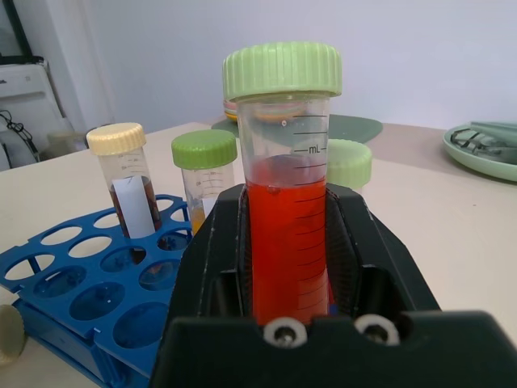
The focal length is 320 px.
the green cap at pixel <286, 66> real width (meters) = 0.011
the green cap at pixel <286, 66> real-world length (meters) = 0.030
